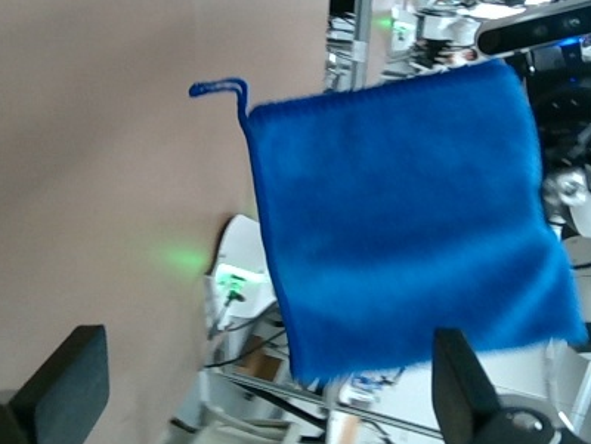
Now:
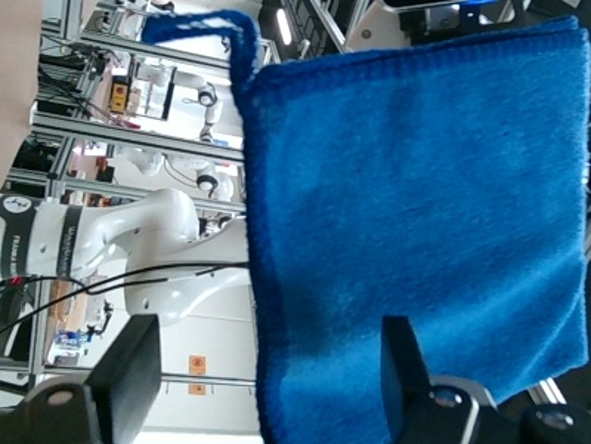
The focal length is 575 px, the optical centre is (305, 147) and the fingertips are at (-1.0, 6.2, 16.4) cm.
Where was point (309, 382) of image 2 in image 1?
[309, 305]
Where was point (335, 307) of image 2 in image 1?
[313, 250]
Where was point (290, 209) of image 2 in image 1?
[282, 187]
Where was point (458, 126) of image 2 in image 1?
[394, 137]
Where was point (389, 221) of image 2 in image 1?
[352, 198]
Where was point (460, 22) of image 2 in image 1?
[566, 60]
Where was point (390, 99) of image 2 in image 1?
[341, 121]
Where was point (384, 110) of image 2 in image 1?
[338, 127]
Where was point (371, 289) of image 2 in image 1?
[338, 241]
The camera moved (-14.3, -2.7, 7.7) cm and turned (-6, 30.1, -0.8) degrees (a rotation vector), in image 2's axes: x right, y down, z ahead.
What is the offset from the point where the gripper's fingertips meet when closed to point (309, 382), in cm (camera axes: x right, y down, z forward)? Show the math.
Same point in image 1: (309, 305)
Lens distortion: small
Corrected for the turn = (309, 305) rotated by (6, -30.1, 0.8) degrees = (-21, 257)
Shift in x = -21 - 309 = -330 px
Pixels from centre = -21 - 305 = -326 px
Depth = (focal length * move right - pixels from centre * move ahead) / shift = (575 * (-14.3) - (-326) * 7.7) / (-330) = (-8222.5 - (-2510.2)) / (-330) = -5712.3 / (-330) = 17.3 cm
Right of the camera = (x - centre x) * depth / focal length = (309 - 305) * 17.3 / 575 = 0.1 cm
Down from the camera = (y - centre y) * depth / focal length = (382 - 147) * 17.3 / 575 = 7.1 cm
From the fingertips = (right, down, depth) - fingertips = (0.1, 7.1, 17.3) - (-1.0, 6.2, 16.4) = (1.1, 0.9, 0.9) cm
Between the fingers? maybe
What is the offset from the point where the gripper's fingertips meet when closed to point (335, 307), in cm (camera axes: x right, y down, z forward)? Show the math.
Same point in image 1: (313, 250)
Lens distortion: small
Corrected for the turn = (313, 250) rotated by (6, -30.1, 0.8) degrees = (-17, 196)
Shift in x = -17 - 335 = -352 px
Pixels from centre = -17 - 305 = -322 px
Depth = (focal length * move right - pixels from centre * move ahead) / shift = (575 * (-14.3) - (-322) * 7.7) / (-352) = (-8222.5 - (-2479.4)) / (-352) = -5743.1 / (-352) = 16.3 cm
Right of the camera = (x - centre x) * depth / focal length = (335 - 305) * 16.3 / 575 = 0.9 cm
Down from the camera = (y - centre y) * depth / focal length = (307 - 147) * 16.3 / 575 = 4.5 cm
From the fingertips = (right, down, depth) - fingertips = (0.9, 4.5, 16.3) - (-1.0, 6.2, 16.4) = (1.9, -1.7, -0.1) cm
Between the fingers? maybe
